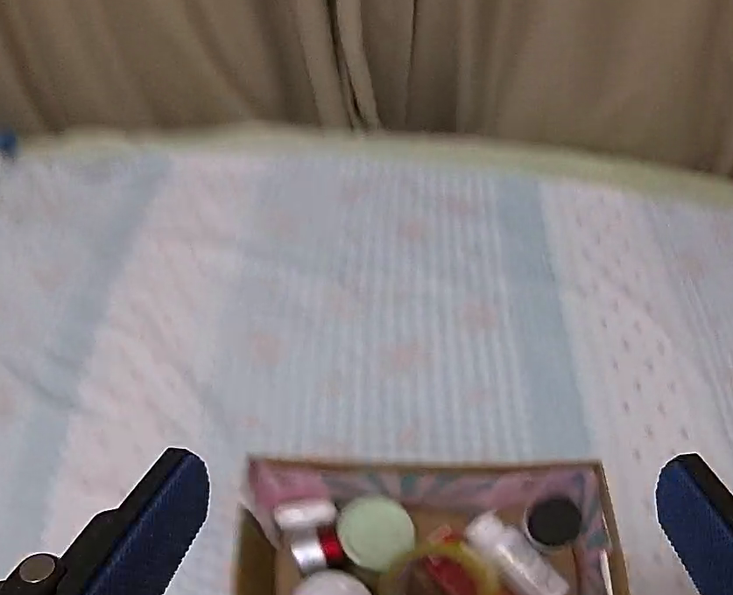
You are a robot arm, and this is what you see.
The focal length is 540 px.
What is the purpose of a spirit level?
A spirit level is used to check whether a surface is perfectly horizontal or vertical.
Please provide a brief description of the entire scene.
An open box holding several small containers and other items rests on a pale bedspread with stripes and a faint pattern. Brown curtains hang in the background, and dark blue gripper fingers are visible at the lower left and right edges.
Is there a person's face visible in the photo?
No, there is not.
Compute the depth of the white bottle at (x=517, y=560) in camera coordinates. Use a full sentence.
The picture puts the white bottle at (x=517, y=560) at a depth of 425 millimeters.
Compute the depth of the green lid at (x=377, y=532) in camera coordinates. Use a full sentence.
In camera coordinates, the green lid at (x=377, y=532) has a depth of 453 millimeters.
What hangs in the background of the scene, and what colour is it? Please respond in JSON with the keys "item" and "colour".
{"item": "curtain", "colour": "brown"}
